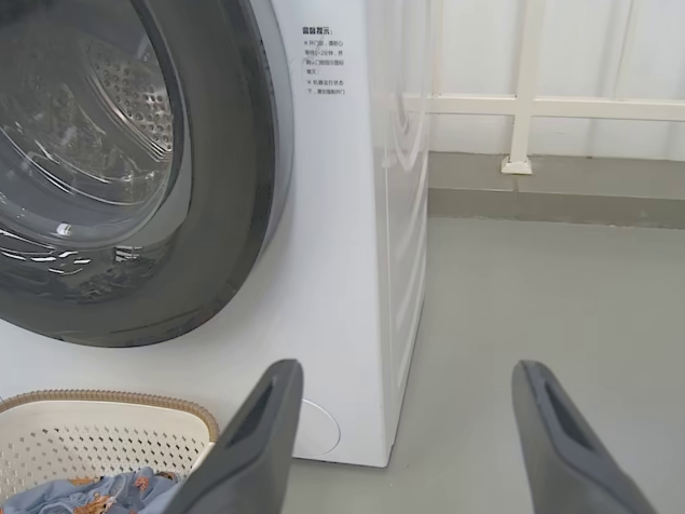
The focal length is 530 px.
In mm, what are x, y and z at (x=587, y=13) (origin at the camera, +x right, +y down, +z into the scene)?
(490, -489, 1068)

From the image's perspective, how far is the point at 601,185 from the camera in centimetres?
114.7

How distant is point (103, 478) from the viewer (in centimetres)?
65.0

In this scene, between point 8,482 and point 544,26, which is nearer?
point 8,482

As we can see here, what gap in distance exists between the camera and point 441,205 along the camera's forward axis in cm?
119.5

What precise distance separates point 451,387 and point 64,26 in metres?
0.603

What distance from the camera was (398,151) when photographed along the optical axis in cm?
51.2

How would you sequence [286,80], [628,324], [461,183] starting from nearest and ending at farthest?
[286,80], [628,324], [461,183]

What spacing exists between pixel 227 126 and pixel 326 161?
0.079 m

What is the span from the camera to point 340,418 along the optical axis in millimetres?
578

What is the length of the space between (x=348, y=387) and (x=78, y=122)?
358mm

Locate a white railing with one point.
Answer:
(671, 106)

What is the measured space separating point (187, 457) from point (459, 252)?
672 mm

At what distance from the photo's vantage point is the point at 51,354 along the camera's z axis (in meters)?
0.631

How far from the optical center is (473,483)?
0.603 meters

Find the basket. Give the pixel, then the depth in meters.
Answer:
(56,443), 0.634 meters

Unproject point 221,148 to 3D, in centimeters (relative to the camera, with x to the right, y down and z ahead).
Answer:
(-8.6, -7.7, 39.9)

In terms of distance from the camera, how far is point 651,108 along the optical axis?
108.0 centimetres

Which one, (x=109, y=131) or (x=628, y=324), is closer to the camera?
(x=109, y=131)
